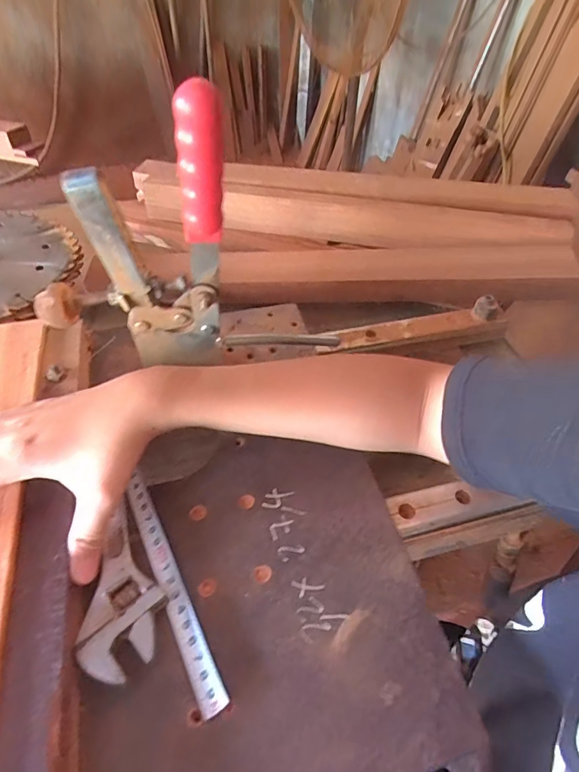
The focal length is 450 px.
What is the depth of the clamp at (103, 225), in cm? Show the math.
Opposite edges: (193, 77), (193, 365)
Actual size ≈ 20.0 cm
Size in pixels = 365 − 77 = 288 px
Depth = focal length × actual size ÷ size in pixels = 450 × 20.0 ÷ 288 = 31.2 cm
